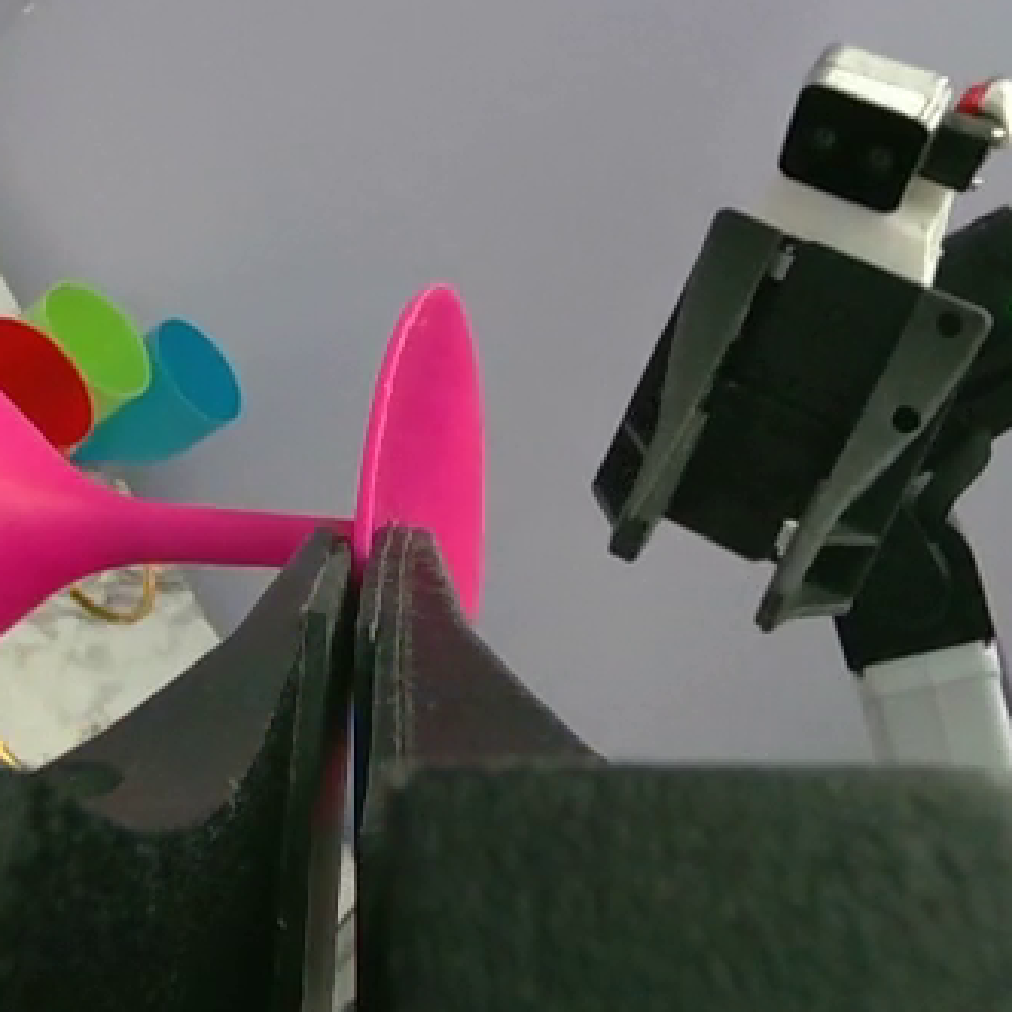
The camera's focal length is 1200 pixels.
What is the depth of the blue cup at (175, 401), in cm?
83.1
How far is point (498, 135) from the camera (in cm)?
85.9
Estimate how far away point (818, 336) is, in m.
0.374
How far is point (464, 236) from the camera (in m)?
0.877
